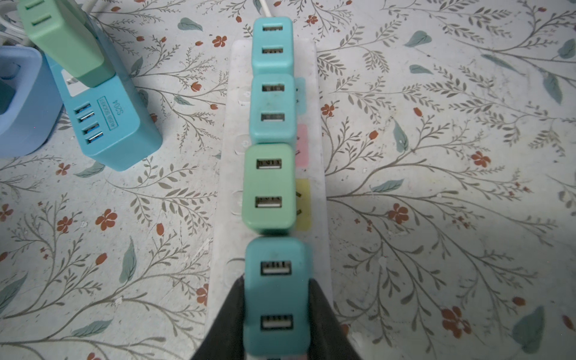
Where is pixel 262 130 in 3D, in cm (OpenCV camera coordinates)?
(-0.8, -2.2, 10.6)

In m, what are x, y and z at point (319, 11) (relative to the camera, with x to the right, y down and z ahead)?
(0.049, -0.179, 0.235)

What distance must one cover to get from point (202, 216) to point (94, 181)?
106 mm

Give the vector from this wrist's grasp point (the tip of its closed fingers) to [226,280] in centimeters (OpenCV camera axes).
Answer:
(-3.1, 1.1, 3.3)

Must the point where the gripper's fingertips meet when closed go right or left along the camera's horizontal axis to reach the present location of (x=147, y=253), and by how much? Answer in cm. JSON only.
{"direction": "left", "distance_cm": 10.3}

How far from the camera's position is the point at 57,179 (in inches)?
7.21

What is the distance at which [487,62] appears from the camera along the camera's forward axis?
20.7 cm

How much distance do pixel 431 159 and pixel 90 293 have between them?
0.978 feet

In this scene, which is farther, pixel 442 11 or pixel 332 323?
pixel 442 11

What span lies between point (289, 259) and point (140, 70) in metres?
0.246

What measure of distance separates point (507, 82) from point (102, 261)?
39.8cm

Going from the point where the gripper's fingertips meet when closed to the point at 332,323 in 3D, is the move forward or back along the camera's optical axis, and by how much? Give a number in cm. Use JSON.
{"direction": "back", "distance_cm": 2.5}

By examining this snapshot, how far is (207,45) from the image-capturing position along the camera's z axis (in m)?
0.225

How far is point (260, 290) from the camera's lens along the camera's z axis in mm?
78

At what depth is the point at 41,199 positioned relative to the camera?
0.585 ft

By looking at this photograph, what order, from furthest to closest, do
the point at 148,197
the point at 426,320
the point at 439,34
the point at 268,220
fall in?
the point at 439,34
the point at 148,197
the point at 426,320
the point at 268,220

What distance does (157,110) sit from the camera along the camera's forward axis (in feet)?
0.662

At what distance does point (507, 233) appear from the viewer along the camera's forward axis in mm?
158

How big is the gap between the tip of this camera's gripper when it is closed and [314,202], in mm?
62

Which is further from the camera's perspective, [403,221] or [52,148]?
[52,148]

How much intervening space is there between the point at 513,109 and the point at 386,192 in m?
0.150

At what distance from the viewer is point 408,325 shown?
0.142 metres

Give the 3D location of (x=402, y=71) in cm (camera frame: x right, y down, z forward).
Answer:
(12.8, -10.0, 20.7)

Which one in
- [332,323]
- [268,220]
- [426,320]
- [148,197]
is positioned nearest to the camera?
[332,323]

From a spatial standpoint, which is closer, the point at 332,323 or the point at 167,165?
the point at 332,323

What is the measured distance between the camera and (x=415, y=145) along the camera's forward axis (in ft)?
0.598

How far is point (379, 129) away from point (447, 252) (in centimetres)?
10.7
